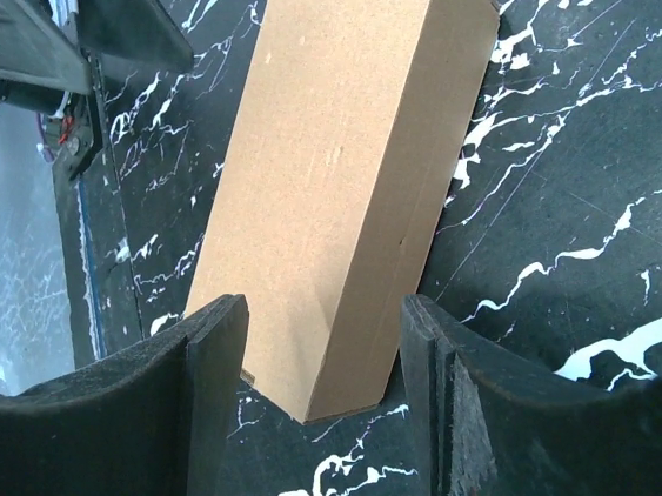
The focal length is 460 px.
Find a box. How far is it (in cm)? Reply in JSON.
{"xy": [372, 55], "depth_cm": 17.1}
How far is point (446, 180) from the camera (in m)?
0.20
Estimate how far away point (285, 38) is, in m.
0.20
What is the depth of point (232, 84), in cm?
31.6
